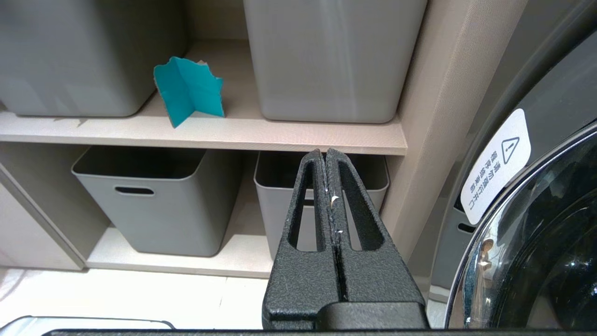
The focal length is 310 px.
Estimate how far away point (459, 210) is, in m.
0.290
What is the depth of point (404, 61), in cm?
43.5
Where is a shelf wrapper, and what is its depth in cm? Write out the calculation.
Location: (189, 91)
Edges: (160, 95), (222, 81)
Apparent span = √((222 - 160)² + (95 - 81)²) = 64 px
Physical span ≈ 9.8 cm
Depth = focal length · physical span / apparent span = 310 · 9.8 / 64 = 47.5 cm
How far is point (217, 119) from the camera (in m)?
0.535
